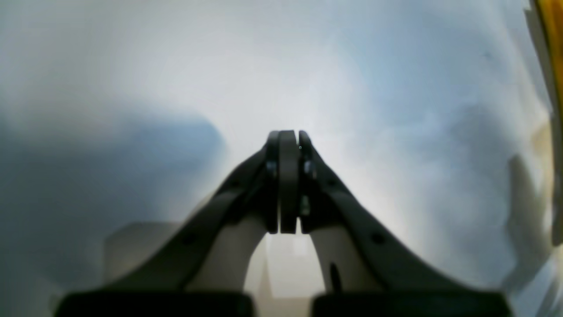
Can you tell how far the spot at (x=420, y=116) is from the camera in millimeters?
Roughly 176mm.
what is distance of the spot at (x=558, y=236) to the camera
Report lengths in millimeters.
176mm or so.
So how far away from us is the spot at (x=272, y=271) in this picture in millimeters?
166mm or so.
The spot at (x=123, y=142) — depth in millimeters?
I'd estimate 165mm.
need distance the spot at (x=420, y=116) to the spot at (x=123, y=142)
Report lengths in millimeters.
Around 213mm.
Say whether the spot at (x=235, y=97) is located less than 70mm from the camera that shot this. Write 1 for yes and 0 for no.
0
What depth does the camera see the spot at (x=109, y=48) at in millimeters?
The depth is 166mm.
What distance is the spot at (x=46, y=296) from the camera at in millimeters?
The depth is 155mm.
